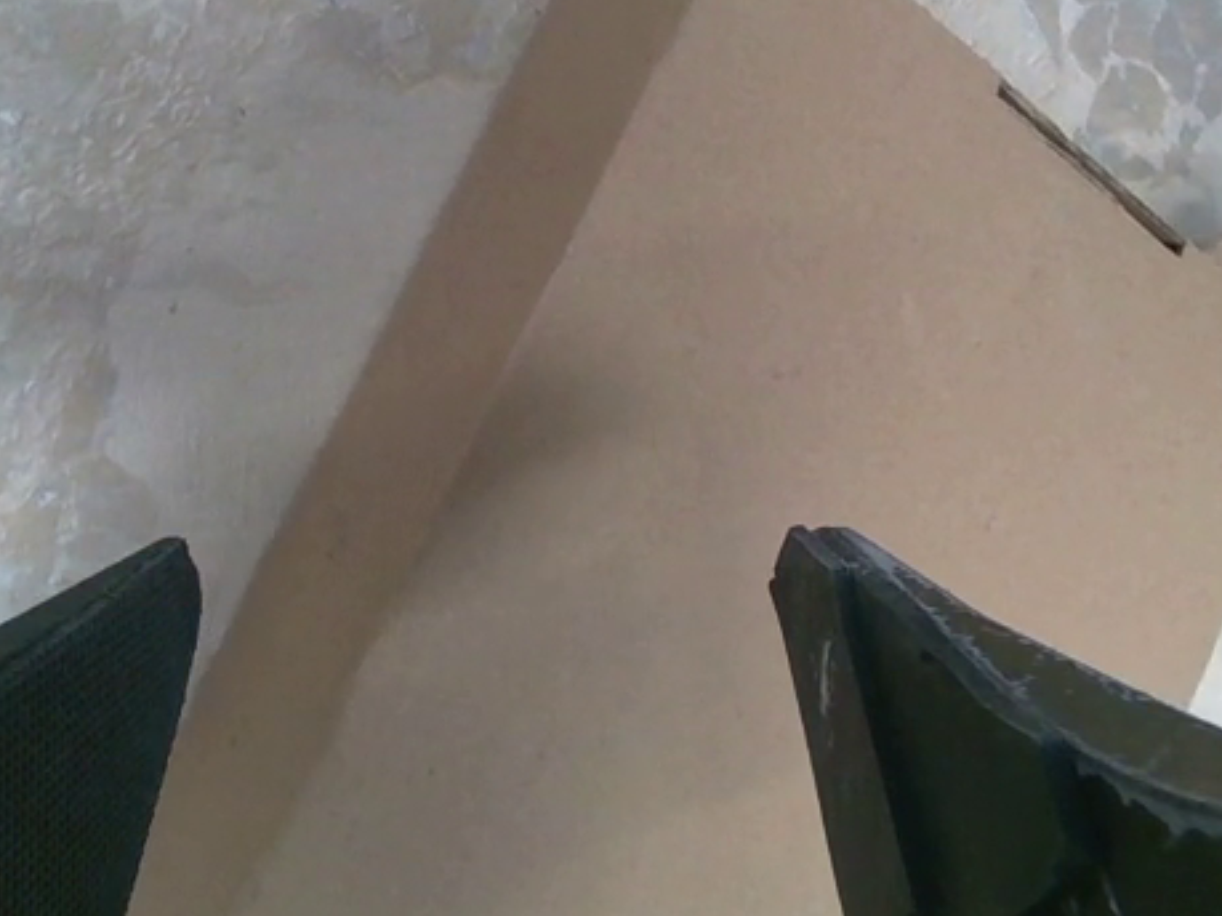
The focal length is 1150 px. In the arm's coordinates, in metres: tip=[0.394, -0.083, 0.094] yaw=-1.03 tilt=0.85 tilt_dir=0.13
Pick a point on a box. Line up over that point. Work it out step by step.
Box: at (789, 299)
Going straight down, the gripper lands at: (456, 519)
Error right in the picture ≈ 0.057 m
Error up in the picture ≈ 0.031 m
Picture right, in the arm's axes = (cos(yaw), sin(yaw)) = (cos(-1.03), sin(-1.03)) = (0.515, -0.857)
Picture up, in the arm's axes = (-sin(yaw), cos(yaw)) = (0.857, 0.515)
Move = error right × picture right + error up × picture up = 0.057 × (0.515, -0.857) + 0.031 × (0.857, 0.515) = (0.056, -0.033) m
Goal = tip + move = (0.394, -0.083) + (0.056, -0.033) = (0.450, -0.116) m
Distance to move = √(0.056² + (-0.033)²) = 0.065 m
Lined up to begin with (within 0.02 m)? 0.065 ≥ 0.02, so no
